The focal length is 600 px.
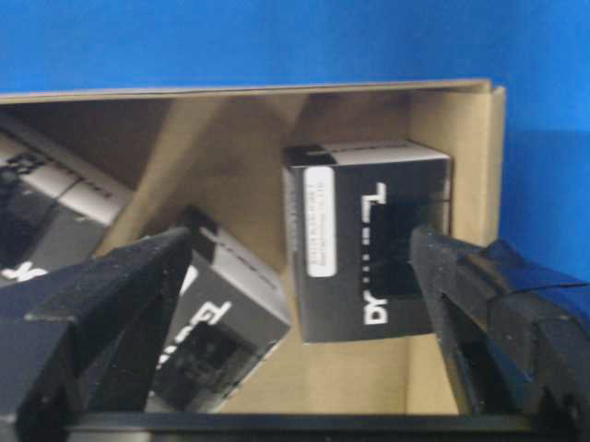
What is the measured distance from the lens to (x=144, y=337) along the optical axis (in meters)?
0.127

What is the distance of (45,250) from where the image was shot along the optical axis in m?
0.176

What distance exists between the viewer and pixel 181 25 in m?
0.213

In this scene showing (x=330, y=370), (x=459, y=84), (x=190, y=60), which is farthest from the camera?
(x=330, y=370)

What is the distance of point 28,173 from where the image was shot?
17.5cm

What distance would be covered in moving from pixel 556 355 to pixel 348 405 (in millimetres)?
180

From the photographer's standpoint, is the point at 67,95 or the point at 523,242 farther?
the point at 523,242

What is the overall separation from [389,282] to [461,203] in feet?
0.108

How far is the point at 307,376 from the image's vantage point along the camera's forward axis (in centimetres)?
25.1

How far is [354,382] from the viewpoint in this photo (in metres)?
0.253

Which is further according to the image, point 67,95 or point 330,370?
point 330,370

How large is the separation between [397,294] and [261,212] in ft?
0.222

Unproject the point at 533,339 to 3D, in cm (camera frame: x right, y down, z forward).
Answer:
(3.7, 1.7, 9.3)

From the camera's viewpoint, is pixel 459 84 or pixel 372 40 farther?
pixel 372 40

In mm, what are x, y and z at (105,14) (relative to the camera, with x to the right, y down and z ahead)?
(-65, -76, 210)

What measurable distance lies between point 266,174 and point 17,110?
92 mm

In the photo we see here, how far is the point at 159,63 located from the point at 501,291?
157 millimetres

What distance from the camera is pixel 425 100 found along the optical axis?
0.209 meters

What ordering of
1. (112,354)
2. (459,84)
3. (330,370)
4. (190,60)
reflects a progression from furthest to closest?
(330,370), (190,60), (459,84), (112,354)

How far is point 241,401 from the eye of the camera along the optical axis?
9.90 inches

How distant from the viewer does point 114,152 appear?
222 mm

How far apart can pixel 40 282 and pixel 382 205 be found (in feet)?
0.353

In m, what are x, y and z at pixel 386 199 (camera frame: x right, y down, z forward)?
(0.029, -0.009, 0.183)
